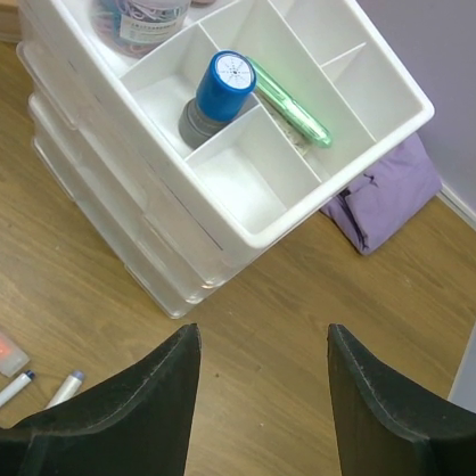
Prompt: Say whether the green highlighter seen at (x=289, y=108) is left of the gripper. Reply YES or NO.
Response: NO

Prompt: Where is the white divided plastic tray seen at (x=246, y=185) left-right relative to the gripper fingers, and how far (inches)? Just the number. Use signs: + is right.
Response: -0.6

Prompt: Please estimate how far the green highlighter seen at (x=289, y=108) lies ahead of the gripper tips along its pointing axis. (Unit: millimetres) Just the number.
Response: 203

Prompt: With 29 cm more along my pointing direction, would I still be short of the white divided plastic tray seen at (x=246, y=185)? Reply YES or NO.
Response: NO

